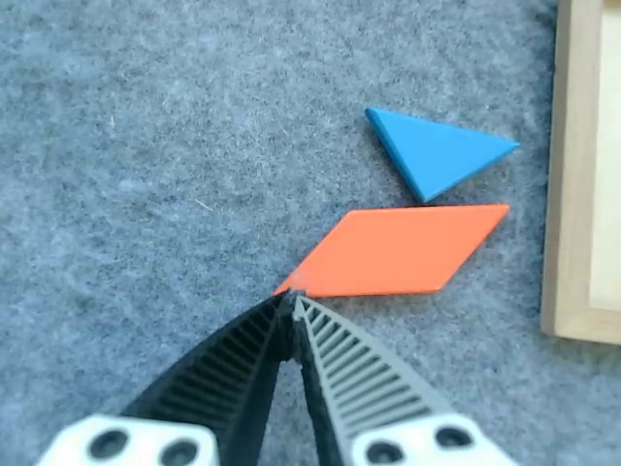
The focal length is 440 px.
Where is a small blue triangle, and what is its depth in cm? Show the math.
Pixel: (437, 155)
Edge pixels: (425, 201), (443, 124)
Size in pixels = √((443 − 425)² + (201 − 124)²) = 79 px
Actual size ≈ 2.3 cm
Depth = focal length × actual size / size in pixels = 440 × 2.3 / 79 = 12.8 cm
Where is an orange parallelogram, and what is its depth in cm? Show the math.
Pixel: (380, 251)
Edge pixels: (390, 209), (393, 293)
Size in pixels = √((393 − 390)² + (293 − 209)²) = 84 px
Actual size ≈ 2.4 cm
Depth = focal length × actual size / size in pixels = 440 × 2.4 / 84 = 12.6 cm
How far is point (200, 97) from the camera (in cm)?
14.1
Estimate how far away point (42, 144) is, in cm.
13.9
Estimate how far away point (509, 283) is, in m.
0.135
